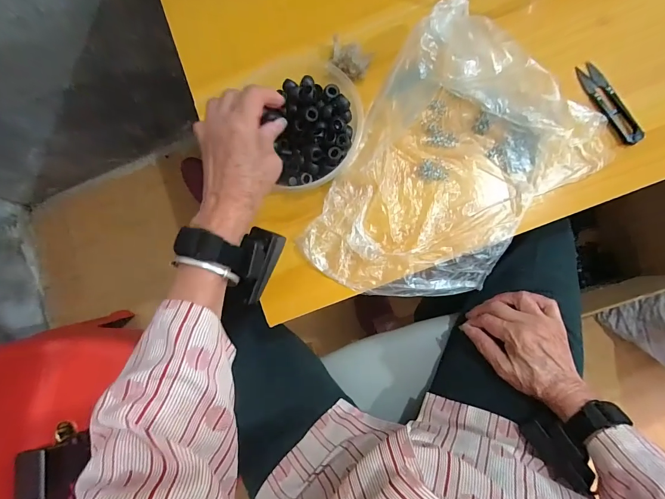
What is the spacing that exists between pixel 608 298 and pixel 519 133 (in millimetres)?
605

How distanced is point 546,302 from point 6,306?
1.205m

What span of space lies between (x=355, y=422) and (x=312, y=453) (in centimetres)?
6.3

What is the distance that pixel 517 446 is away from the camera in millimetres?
372

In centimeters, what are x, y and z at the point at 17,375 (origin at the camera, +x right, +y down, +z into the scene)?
(-56.3, 22.7, 60.7)

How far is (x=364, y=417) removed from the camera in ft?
1.408

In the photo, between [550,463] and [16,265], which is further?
[16,265]

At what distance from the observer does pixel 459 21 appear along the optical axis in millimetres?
356

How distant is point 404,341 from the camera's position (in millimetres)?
498

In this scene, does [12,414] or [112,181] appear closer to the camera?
[12,414]

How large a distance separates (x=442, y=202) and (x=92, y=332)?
76.6cm

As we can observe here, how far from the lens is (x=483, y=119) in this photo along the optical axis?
387mm

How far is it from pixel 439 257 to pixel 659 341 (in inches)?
26.60

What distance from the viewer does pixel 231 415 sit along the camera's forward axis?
276 millimetres

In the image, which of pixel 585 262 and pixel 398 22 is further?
pixel 585 262

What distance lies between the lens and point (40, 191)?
1007mm

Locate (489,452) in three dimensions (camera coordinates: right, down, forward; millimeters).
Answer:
(157, 202, 338)

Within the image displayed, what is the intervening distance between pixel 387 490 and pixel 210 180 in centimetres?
29.1

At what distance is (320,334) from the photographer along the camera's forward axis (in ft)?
2.878

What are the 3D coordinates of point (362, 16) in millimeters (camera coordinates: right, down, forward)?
(39, -301, 453)

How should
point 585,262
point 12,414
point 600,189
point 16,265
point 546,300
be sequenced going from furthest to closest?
point 16,265 > point 585,262 > point 12,414 > point 600,189 > point 546,300

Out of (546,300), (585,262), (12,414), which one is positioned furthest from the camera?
(585,262)

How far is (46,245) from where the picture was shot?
1.013 m
